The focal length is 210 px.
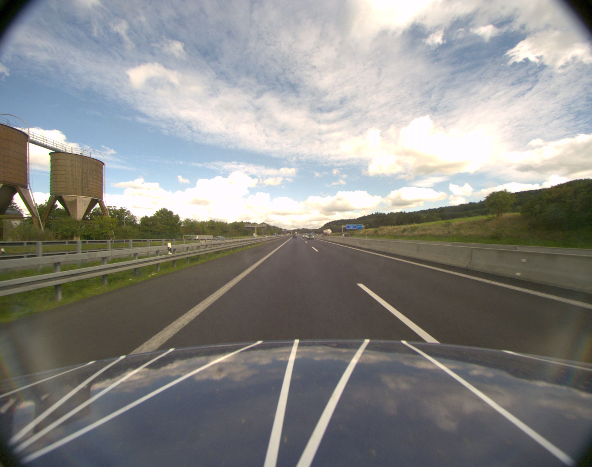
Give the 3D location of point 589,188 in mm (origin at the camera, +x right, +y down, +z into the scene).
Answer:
(28090, -4591, 19992)

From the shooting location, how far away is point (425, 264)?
9918 mm

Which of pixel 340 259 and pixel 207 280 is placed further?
pixel 340 259

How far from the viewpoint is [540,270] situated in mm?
5578

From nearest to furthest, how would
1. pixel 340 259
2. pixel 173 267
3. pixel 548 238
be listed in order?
pixel 173 267 → pixel 340 259 → pixel 548 238

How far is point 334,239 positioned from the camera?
118 ft

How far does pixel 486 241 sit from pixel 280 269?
3115 cm

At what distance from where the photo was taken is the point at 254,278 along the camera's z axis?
8.05m

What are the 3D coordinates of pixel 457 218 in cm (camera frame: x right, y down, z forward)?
(3314, -351, 4290)

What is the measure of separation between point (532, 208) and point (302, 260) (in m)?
31.8

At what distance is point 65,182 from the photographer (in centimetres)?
3338

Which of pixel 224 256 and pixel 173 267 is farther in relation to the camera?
pixel 224 256

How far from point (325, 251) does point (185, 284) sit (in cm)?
1264

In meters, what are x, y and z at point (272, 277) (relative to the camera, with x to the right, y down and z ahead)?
(-0.96, 1.63, 8.08)

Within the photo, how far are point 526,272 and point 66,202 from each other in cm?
5332

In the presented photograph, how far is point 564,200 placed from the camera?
20.8 meters

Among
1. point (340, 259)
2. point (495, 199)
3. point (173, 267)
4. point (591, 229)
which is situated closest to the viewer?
point (173, 267)

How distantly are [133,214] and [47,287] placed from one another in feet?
232

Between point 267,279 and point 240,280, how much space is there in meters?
1.00

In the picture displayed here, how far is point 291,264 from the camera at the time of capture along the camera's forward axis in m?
11.3

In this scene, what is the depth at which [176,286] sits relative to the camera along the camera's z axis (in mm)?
7109

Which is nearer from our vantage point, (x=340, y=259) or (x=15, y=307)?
(x=15, y=307)

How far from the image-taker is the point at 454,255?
28.4ft
